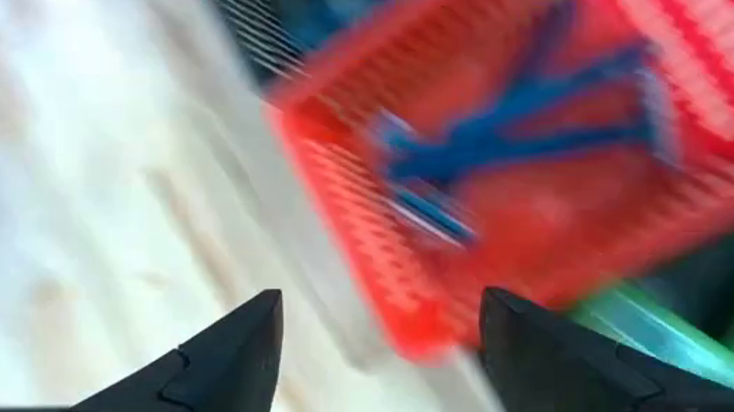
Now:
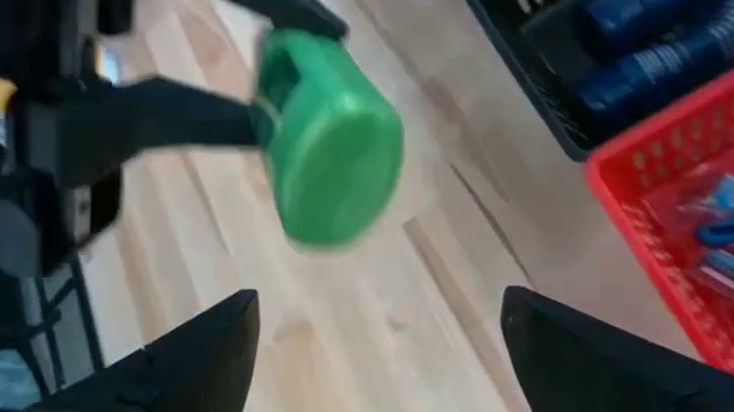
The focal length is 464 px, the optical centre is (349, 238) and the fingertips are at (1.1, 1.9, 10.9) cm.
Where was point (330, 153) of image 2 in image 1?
out of view
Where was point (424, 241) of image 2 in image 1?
[165, 183]
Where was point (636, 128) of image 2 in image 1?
[328, 66]
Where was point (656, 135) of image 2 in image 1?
[346, 72]
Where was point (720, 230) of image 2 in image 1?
[398, 169]
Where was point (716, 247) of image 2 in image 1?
[399, 184]
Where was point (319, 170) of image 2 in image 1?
out of view
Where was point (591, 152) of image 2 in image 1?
[288, 95]
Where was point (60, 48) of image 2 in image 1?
out of view
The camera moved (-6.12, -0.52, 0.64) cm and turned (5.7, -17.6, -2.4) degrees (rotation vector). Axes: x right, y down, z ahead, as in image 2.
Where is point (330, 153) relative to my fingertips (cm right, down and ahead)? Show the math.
Same point in image 1: out of view, so can't triangulate
Estimated depth ≈ 9.4 cm
Right of the camera = (x - centre x) * depth / focal length = (330 - 349) * 9.4 / 464 = -0.4 cm
Down from the camera = (y - centre y) * depth / focal length = (153 - 238) * 9.4 / 464 = -1.7 cm
Offset = (right, down, depth) - fingertips = (-0.4, -1.7, 9.4) - (1.1, 1.9, 10.9) = (-1.5, -3.6, -1.5) cm
Between the fingers? no
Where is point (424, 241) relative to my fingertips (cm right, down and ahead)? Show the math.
Same point in image 1: (165, 183)
Lens distortion: small
Corrected for the turn = (165, 183) rotated by (-5.7, 17.6, 2.4) degrees = (318, 228)
Shift in x = 318 - 424 = -106 px
Pixels from centre = 318 - 349 = -31 px
Depth = (focal length * move right - pixels from centre * move ahead) / shift = (464 * (-6.12) - (-31) * 0.64) / (-106) = (-2839.68 - (-19.84)) / (-106) = -2819.84 / (-106) = 26.6 cm
Right of the camera = (x - centre x) * depth / focal length = (424 - 349) * 26.6 / 464 = 4.3 cm
Down from the camera = (y - centre y) * depth / focal length = (241 - 238) * 26.6 / 464 = 0.2 cm
Offset = (right, down, depth) - fingertips = (4.3, 0.2, 26.6) - (1.1, 1.9, 10.9) = (3.2, -1.7, 15.7) cm
Between the fingers? no
